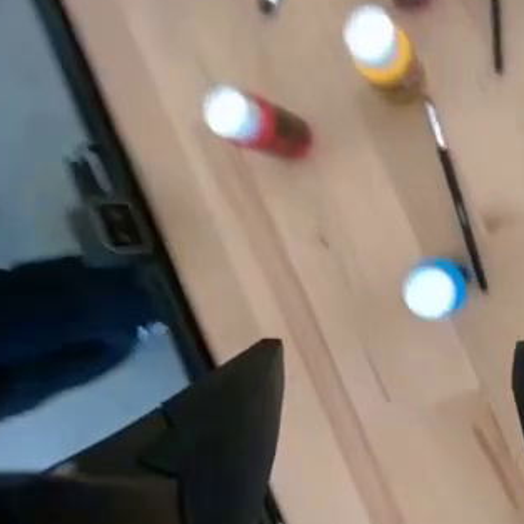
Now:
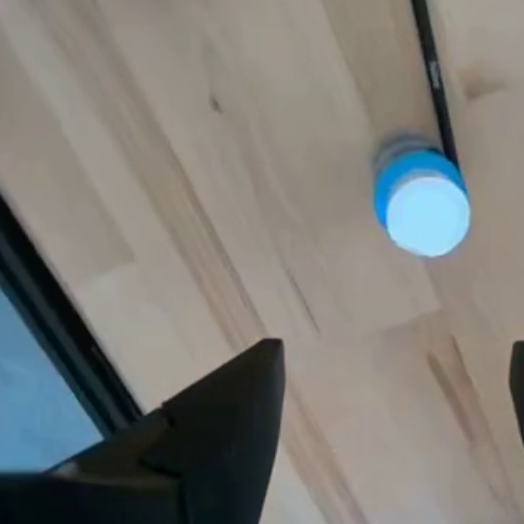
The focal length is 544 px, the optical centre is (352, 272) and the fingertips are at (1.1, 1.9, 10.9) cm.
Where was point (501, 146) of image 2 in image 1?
[516, 264]
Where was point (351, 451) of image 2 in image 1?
[416, 512]
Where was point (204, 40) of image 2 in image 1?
[317, 199]
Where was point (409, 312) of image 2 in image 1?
[457, 389]
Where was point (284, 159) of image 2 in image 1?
[365, 277]
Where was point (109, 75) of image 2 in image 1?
[261, 226]
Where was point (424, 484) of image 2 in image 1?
out of view
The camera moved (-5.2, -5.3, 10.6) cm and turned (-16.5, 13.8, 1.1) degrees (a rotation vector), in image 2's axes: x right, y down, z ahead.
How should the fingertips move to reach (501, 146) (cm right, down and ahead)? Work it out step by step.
Match in image 1: (516, 264)
Lens distortion: small
Corrected for the turn = (516, 264) rotated by (16.5, -13.8, -1.1) degrees = (382, 103)
Disparity in x = 382 - 501 = -119 px
Pixels from centre = 382 - 352 = 30 px
Depth = (focal length · move right - pixels from centre · move ahead) / disparity = (544 · (-5.2) - 30 · 10.6) / (-119) = (-2828.8 - 318) / (-119) = -3146.8 / (-119) = 26.4 cm
Right of the camera = (x - centre x) · depth / focal length = (501 - 352) · 26.4 / 544 = 7.2 cm
Down from the camera = (y - centre y) · depth / focal length = (146 - 272) · 26.4 / 544 = -6.1 cm
From the fingertips = (right, down, depth) - fingertips = (7.2, -6.1, 26.4) - (1.1, 1.9, 10.9) = (6.1, -8.0, 15.5) cm
Would closing now pinch that exact spot? no
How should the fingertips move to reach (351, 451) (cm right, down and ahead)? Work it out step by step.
Match in image 1: (416, 512)
Lens distortion: small
Corrected for the turn = (416, 512) rotated by (16.5, -13.8, -1.1) degrees = (286, 341)
Disparity in y = 341 - 451 = -110 px
Pixels from centre = 341 - 272 = 69 px
Depth = (focal length · move down - pixels from centre · move ahead) / disparity = (544 · (-5.3) - 69 · 10.6) / (-110) = (-2883.2 - 731.4) / (-110) = -3614.6 / (-110) = 32.9 cm
Right of the camera = (x - centre x) · depth / focal length = (351 - 352) · 32.9 / 544 = -0.1 cm
Down from the camera = (y - centre y) · depth / focal length = (451 - 272) · 32.9 / 544 = 10.8 cm
From the fingertips = (right, down, depth) - fingertips = (-0.1, 10.8, 32.9) - (1.1, 1.9, 10.9) = (-1.2, 8.9, 22.0) cm
Would closing now pinch that exact spot? no
